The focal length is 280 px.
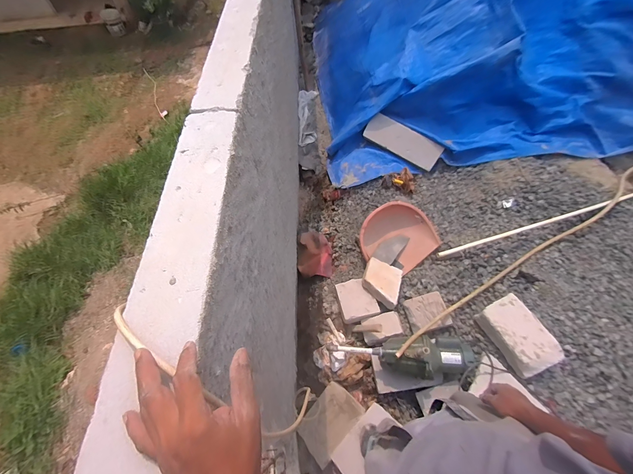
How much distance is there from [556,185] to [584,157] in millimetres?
332

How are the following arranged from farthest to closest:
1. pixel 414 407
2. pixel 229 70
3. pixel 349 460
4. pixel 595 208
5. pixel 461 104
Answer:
pixel 461 104, pixel 595 208, pixel 414 407, pixel 349 460, pixel 229 70

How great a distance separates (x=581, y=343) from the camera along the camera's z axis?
115.3 cm

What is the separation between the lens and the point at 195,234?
0.391 meters

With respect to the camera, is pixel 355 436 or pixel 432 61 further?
pixel 432 61

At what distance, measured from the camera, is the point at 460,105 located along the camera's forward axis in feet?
5.912

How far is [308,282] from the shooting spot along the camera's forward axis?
65.20 inches

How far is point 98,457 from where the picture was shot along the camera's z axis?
26.1cm

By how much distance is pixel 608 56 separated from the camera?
5.105 feet

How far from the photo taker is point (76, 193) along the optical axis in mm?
2028

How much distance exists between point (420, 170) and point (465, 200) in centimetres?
38.6

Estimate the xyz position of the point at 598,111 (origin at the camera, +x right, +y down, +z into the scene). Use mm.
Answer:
(1655, -739, 1630)

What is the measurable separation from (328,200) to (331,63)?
46.13 inches

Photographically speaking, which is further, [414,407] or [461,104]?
[461,104]

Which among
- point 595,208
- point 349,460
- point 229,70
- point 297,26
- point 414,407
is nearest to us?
point 229,70

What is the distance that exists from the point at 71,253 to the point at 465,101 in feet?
8.952

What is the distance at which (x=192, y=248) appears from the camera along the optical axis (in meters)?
0.378

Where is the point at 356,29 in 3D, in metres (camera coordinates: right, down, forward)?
(0.296, -1.545, 2.059)

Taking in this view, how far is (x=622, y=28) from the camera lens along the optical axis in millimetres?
1521

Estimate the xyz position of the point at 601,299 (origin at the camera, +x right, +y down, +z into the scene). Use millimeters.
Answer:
(1272, 277, 1236)

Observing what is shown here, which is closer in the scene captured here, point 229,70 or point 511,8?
point 229,70

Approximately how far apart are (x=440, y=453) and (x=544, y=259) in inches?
54.23

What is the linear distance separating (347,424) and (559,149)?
1.899 meters
